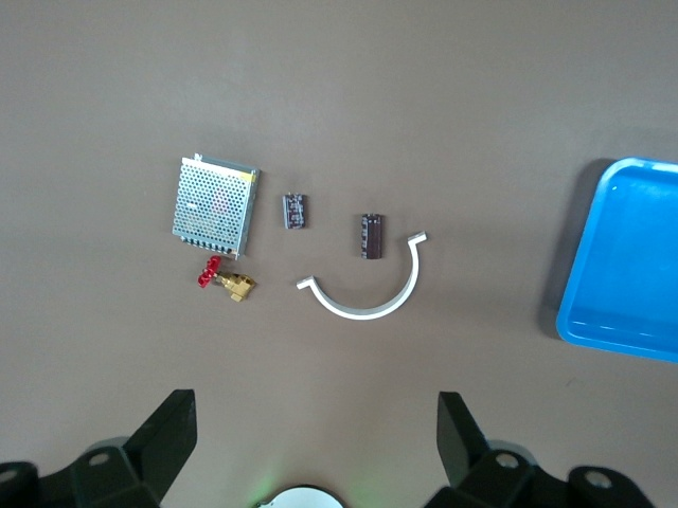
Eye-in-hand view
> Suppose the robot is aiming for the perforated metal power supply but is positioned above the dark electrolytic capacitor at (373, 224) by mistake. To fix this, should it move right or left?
Left.
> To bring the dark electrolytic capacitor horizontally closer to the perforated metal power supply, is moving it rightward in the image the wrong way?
Yes.
